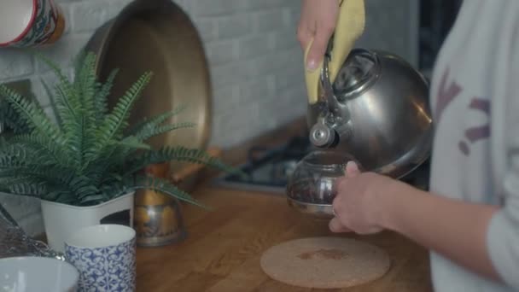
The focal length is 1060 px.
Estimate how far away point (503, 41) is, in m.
1.265
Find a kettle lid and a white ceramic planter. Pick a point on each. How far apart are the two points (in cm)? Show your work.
Kettle lid: pixel (357, 73), depth ~ 166.1 cm
White ceramic planter: pixel (84, 218), depth ~ 158.1 cm
Gap in the image plane ~ 47.0 cm
Depth gap = 166.1 - 158.1 = 8.0 cm
Distance = sqrt(gap in the image plane**2 + depth gap**2) = sqrt(47.0**2 + 8.0**2) = 47.7 cm
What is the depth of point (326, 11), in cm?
157.3
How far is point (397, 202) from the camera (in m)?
1.333
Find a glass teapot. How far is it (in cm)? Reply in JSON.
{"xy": [317, 182], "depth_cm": 160.2}
